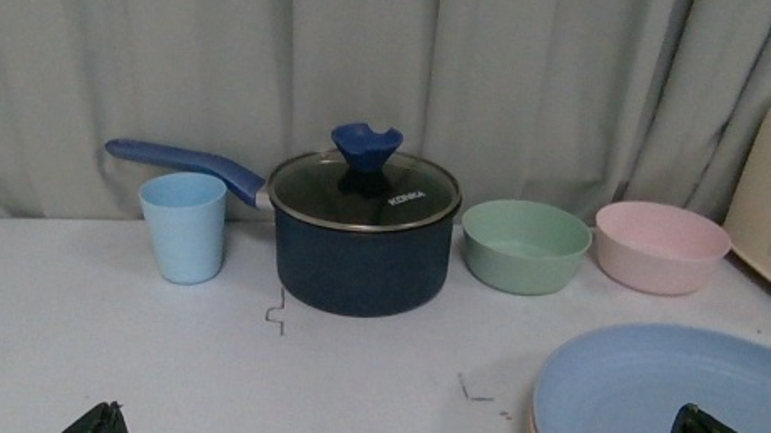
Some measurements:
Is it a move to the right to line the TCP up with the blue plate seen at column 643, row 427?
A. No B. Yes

B. Yes

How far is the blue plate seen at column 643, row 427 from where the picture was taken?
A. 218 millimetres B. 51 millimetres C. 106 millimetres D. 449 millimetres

D. 449 millimetres

